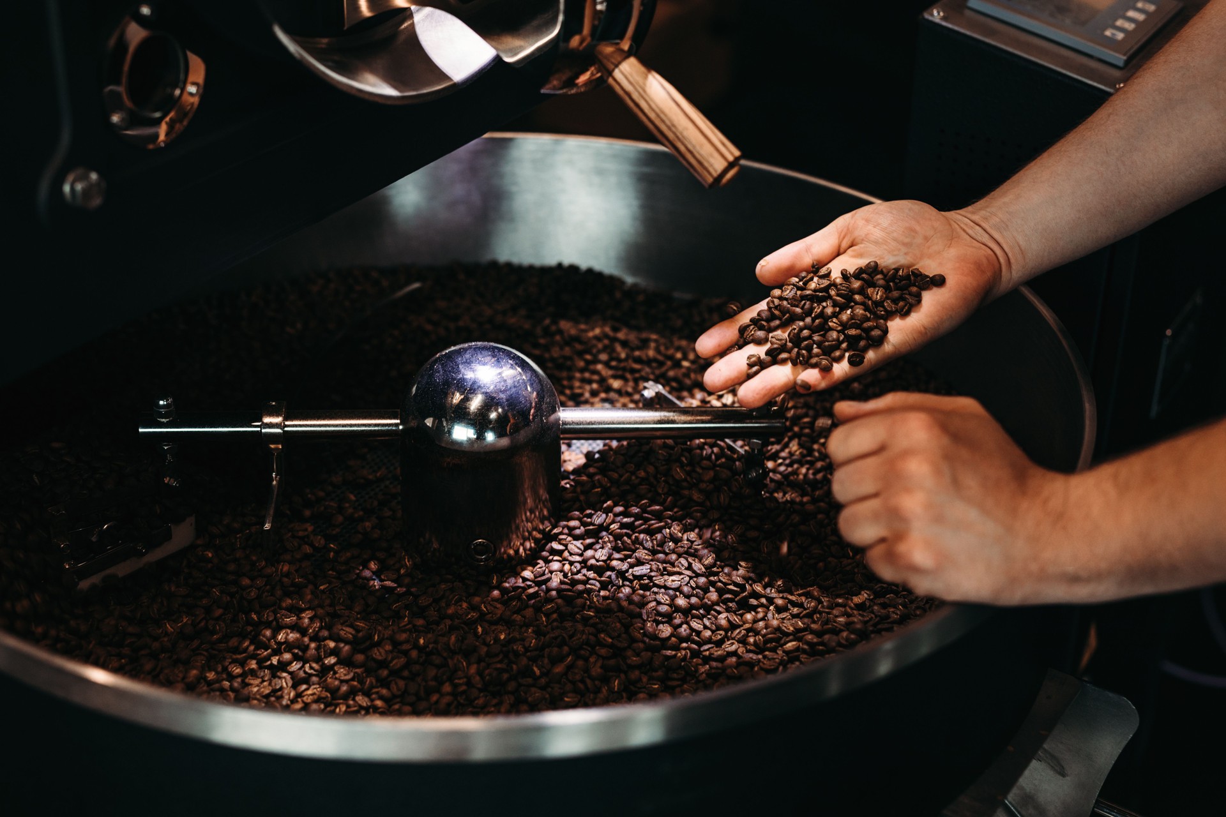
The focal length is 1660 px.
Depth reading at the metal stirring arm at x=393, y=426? 93.9 centimetres
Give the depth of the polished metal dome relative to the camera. 91.6 centimetres
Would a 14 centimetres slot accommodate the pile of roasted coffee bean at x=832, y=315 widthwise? yes
